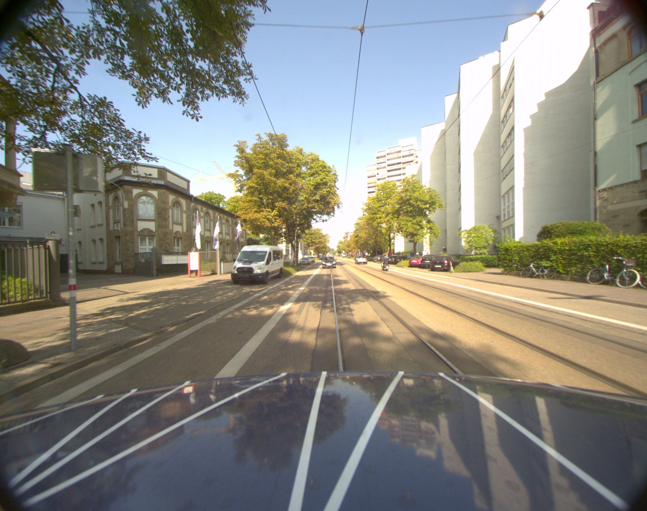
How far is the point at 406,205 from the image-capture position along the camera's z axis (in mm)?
28851

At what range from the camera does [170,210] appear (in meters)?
21.2

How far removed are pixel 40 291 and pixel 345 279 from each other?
1326 centimetres

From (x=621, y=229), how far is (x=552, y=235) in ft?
16.5

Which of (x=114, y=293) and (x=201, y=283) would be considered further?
(x=201, y=283)

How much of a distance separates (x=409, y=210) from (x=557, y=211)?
13053mm

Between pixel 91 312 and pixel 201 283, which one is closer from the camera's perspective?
pixel 91 312

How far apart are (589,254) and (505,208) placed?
68.8 feet

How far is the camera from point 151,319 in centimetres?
649

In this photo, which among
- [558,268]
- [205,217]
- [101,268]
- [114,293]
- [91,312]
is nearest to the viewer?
[91,312]

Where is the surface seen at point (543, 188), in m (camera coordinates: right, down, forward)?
(19.52, -6.21, 20.28)

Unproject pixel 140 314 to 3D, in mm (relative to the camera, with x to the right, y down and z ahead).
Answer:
(-5647, 1721, 6948)

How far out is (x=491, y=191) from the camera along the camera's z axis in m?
27.8

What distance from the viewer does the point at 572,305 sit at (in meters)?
7.03

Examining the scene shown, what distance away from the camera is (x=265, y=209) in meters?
21.4

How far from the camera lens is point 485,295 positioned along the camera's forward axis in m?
8.76

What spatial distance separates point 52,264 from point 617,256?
20.2 metres

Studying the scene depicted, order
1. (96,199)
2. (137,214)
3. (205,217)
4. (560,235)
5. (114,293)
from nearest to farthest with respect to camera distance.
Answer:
1. (96,199)
2. (114,293)
3. (560,235)
4. (137,214)
5. (205,217)

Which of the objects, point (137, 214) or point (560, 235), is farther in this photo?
point (137, 214)

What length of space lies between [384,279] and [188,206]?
70.1ft

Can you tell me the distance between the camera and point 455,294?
8858 mm

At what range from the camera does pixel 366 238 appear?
60.2 m

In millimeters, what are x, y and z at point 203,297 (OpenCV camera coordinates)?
(-5147, 1682, 9605)
